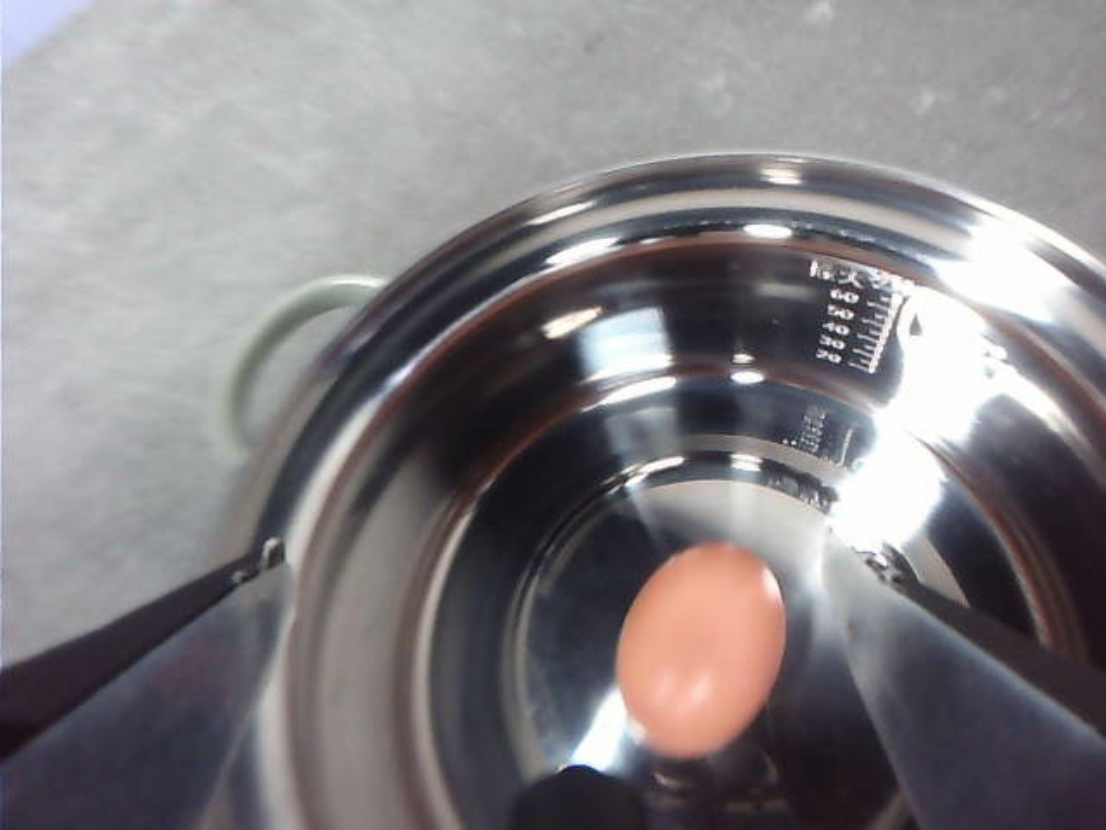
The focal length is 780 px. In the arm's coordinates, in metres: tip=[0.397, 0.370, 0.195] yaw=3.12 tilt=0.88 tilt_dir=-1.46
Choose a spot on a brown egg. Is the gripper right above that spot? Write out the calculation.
Brown egg: pixel (700, 644)
Spot straight below the gripper: (614, 667)
Error right in the image ≈ 0.024 m
Error up in the image ≈ 0.004 m
Image right, in the arm's axes = (cos(yaw), sin(yaw)) = (cos(3.12), sin(3.12)) = (-1.000, 0.022)
Image up, in the arm's axes = (-sin(yaw), cos(yaw)) = (-0.022, -1.000)
Move = error right * image right + error up * image up = 0.024 * (-1.000, 0.022) + 0.004 * (-0.022, -1.000) = (-0.024, -0.003) m
Goal = tip + move = (0.397, 0.370) + (-0.024, -0.003) = (0.373, 0.367) m
Distance to move = sqrt((-0.024)^2 + (-0.003)^2) = 0.024 m
Lined up (within 0.02 m)? 0.024 >= 0.02, so no
